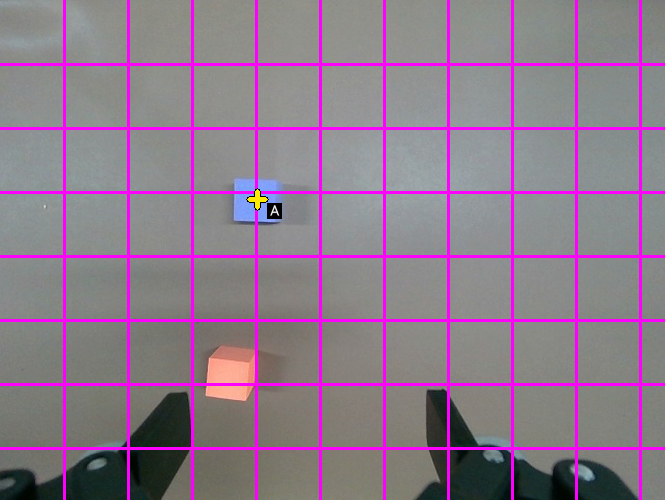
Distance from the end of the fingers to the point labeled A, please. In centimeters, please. 43.7
